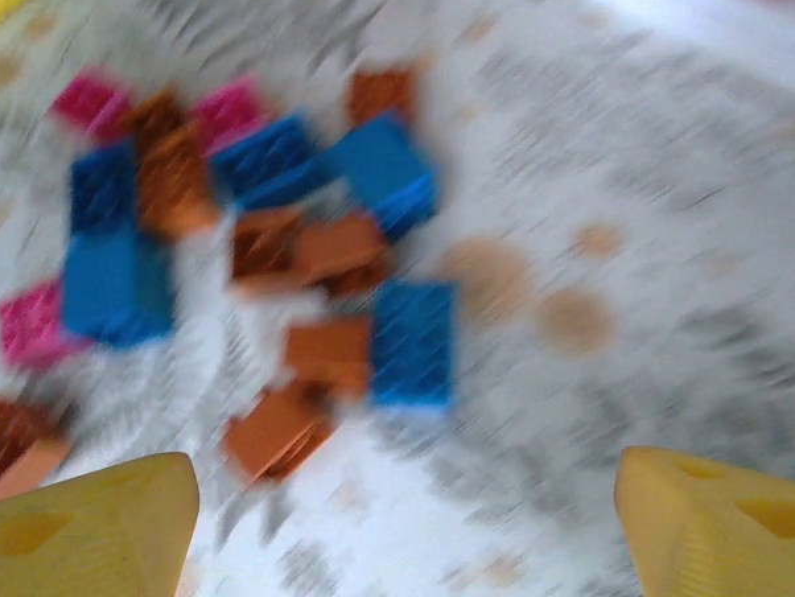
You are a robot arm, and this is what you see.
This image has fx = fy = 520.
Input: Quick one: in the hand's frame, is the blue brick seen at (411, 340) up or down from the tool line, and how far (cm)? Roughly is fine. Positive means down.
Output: 3
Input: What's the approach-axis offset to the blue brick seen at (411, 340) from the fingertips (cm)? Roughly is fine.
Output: 10
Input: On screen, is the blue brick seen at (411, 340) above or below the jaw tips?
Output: above
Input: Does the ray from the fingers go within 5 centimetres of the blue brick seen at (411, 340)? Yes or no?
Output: yes
